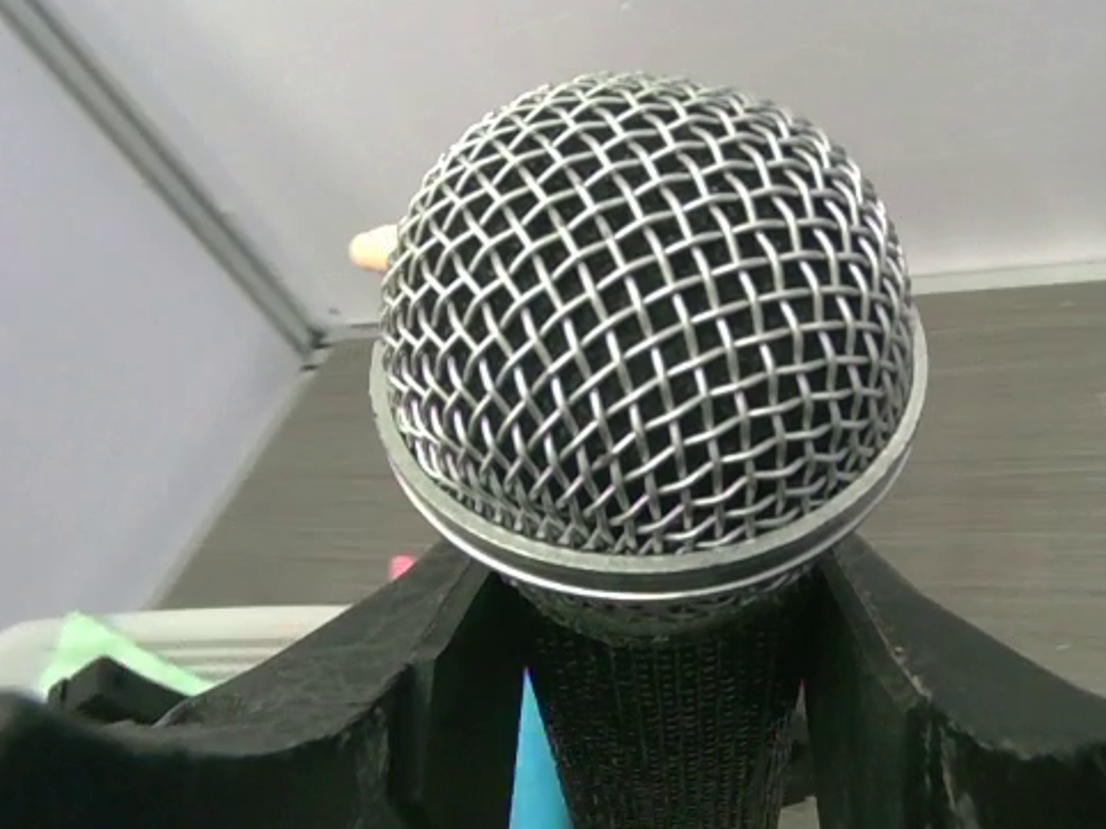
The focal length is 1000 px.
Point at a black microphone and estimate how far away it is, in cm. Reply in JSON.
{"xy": [648, 370], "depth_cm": 8.0}
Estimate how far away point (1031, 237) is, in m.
0.677
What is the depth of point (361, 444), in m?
0.822
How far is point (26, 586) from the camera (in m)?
0.778
